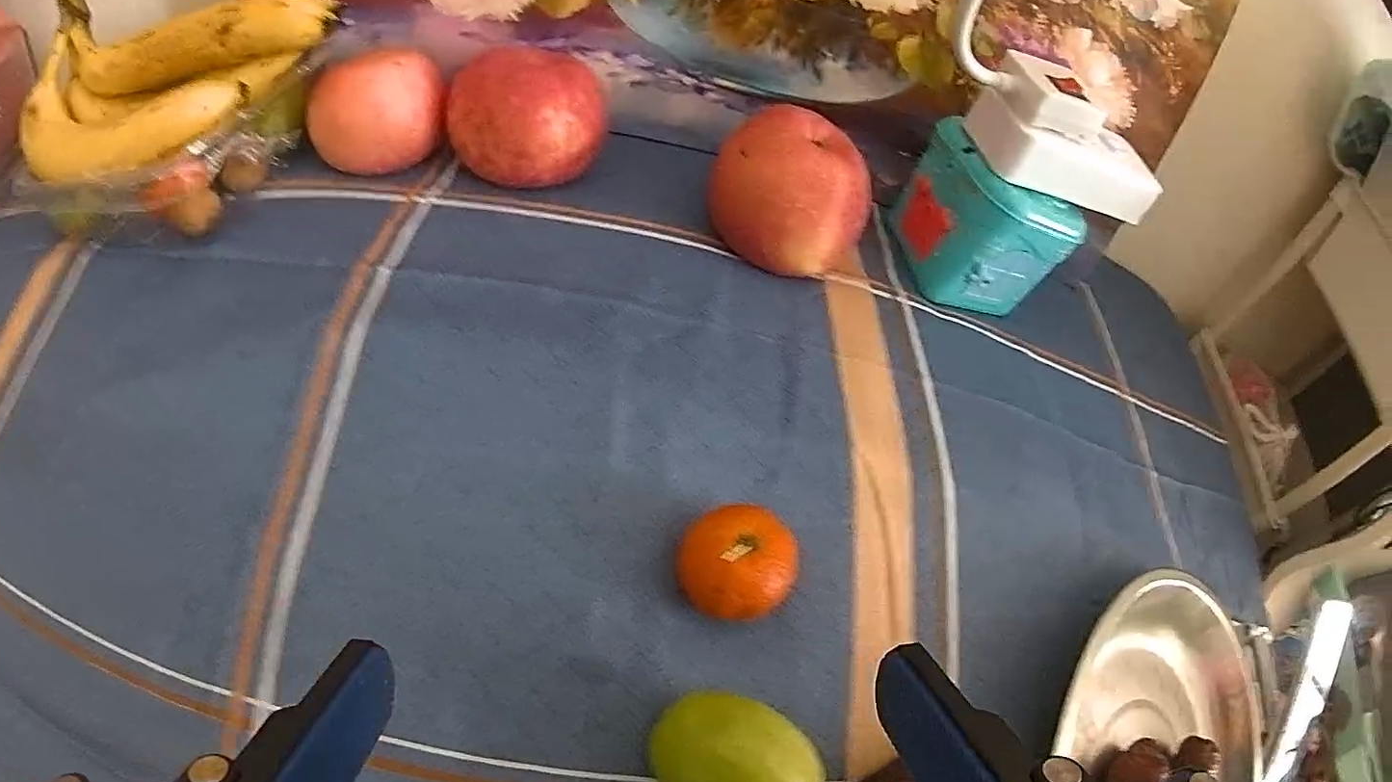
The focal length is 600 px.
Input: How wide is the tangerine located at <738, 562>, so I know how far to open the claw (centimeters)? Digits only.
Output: 4
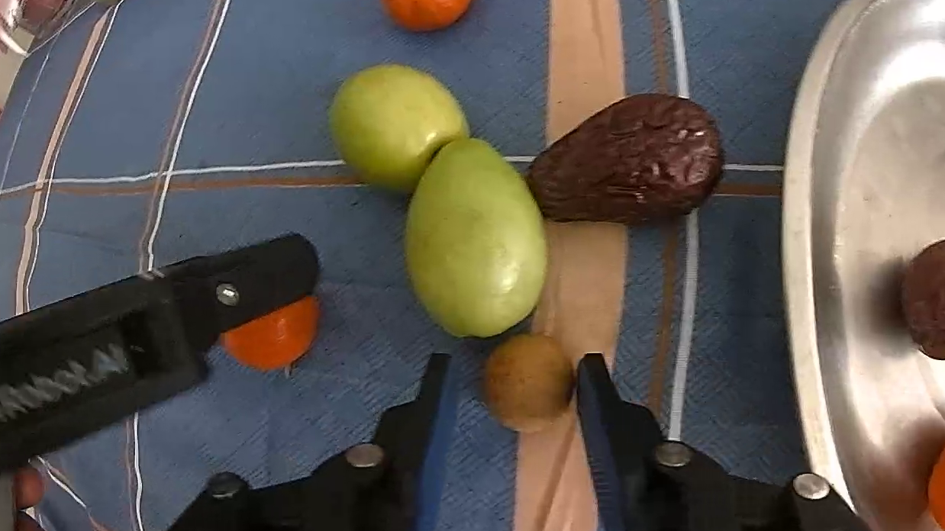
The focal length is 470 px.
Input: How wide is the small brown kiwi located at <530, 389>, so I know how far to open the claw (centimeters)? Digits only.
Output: 3
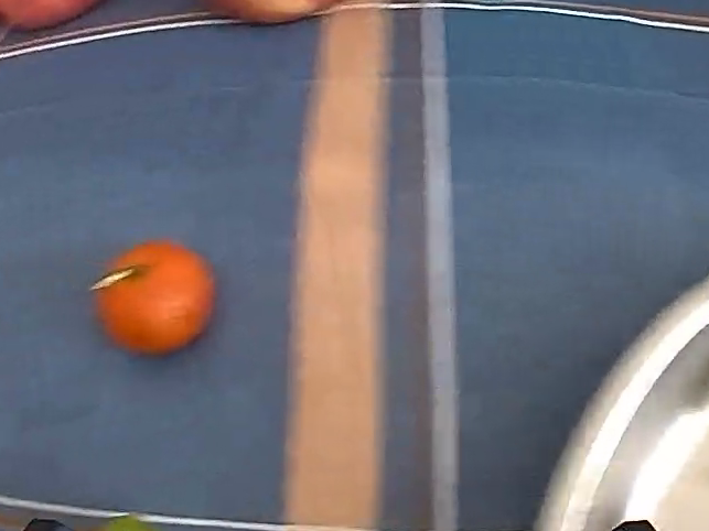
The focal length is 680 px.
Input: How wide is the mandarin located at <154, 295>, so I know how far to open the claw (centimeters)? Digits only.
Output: 4
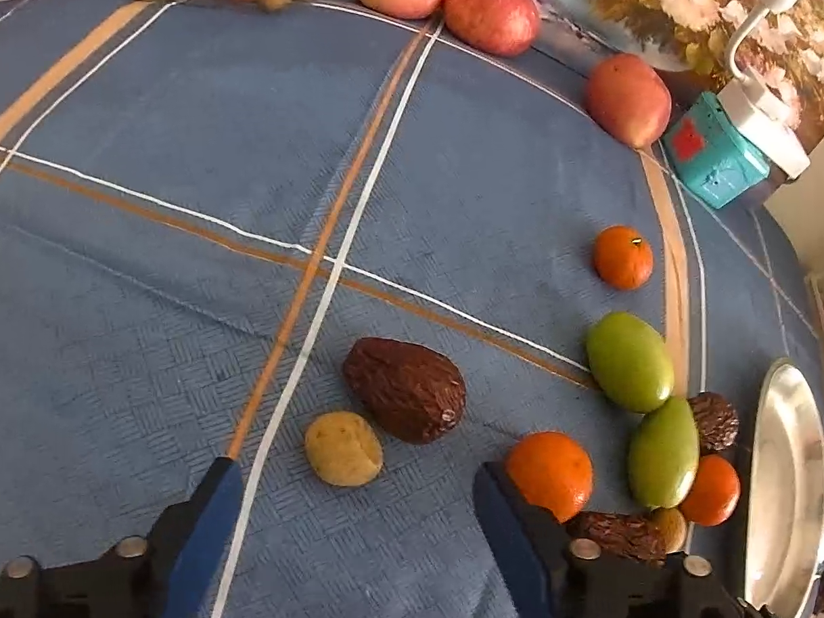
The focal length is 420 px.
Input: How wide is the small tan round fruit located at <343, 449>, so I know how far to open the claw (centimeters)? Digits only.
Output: 3
